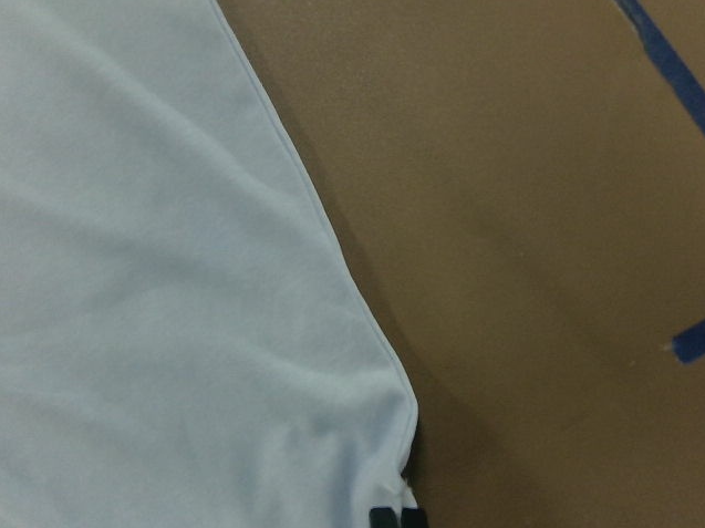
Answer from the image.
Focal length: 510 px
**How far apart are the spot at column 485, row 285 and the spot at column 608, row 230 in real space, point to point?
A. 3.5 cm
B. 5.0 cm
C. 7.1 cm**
B. 5.0 cm

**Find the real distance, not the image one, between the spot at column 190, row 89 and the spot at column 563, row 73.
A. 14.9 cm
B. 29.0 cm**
A. 14.9 cm

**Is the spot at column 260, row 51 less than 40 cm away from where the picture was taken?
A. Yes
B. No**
A. Yes

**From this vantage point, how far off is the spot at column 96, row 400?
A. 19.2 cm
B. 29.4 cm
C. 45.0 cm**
A. 19.2 cm

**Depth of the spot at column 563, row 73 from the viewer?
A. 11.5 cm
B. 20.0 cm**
B. 20.0 cm

